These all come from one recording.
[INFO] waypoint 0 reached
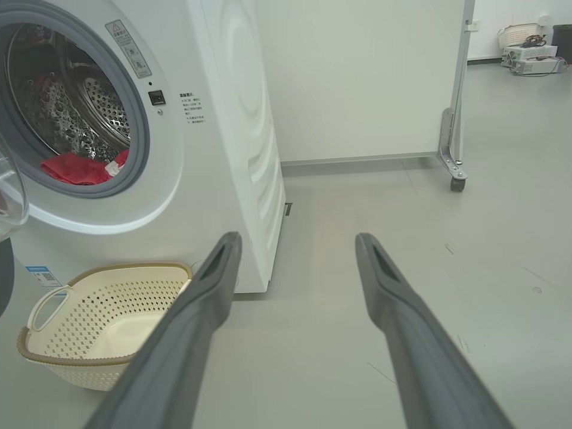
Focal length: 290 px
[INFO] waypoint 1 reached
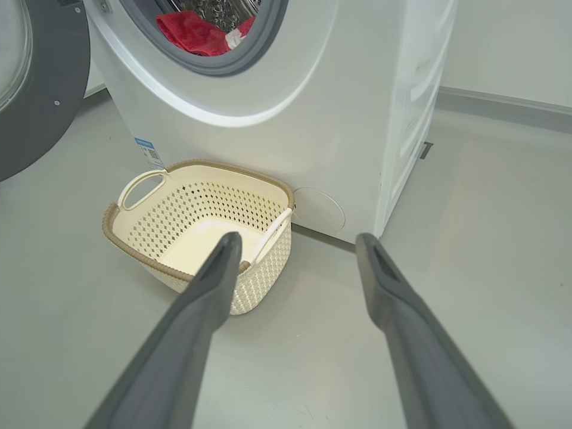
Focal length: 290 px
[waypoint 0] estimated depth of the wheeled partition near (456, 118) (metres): 0.989
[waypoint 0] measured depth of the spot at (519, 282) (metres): 0.626
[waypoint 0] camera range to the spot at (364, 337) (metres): 0.565
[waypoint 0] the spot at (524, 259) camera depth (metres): 0.680
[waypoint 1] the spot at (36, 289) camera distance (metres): 0.570
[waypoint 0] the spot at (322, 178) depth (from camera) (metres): 1.167
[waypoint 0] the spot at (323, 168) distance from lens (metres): 1.241
